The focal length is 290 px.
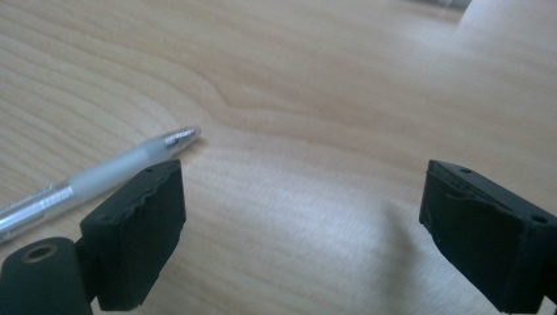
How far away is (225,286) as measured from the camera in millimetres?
104

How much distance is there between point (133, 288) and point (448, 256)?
8.1 cm

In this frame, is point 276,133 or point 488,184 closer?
point 488,184

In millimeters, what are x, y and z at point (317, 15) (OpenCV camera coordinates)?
(23, -84, 169)

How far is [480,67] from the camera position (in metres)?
0.146

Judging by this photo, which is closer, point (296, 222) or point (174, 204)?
point (174, 204)

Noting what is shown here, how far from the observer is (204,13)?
6.82 inches

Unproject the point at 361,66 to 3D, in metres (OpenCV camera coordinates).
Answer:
(0.044, -0.048, 0.149)

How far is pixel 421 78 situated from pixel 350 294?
0.110 metres

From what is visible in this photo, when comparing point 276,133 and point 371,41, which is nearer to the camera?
point 276,133

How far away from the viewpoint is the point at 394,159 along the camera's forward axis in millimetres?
124

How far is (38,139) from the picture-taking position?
5.34 inches

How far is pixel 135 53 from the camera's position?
0.524 feet

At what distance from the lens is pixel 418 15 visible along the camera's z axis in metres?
0.166

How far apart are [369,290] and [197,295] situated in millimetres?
62

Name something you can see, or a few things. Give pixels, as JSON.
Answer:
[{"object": "clear silver pen", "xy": [99, 177]}]

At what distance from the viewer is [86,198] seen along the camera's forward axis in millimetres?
116
